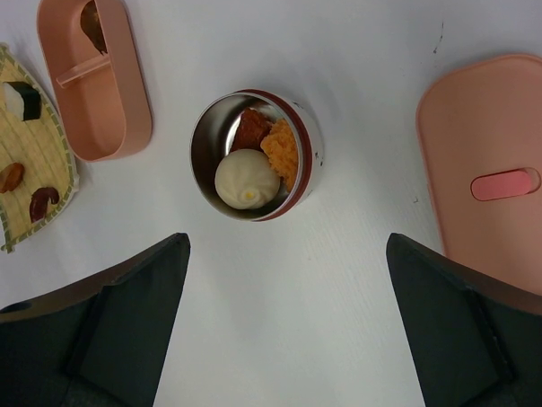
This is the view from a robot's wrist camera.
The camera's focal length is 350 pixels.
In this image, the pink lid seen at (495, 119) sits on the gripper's right.
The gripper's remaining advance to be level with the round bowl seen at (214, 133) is 17.4 cm.
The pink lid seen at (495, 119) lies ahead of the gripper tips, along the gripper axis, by 13.0 cm.
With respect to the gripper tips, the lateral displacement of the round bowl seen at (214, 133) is 6.9 cm left.
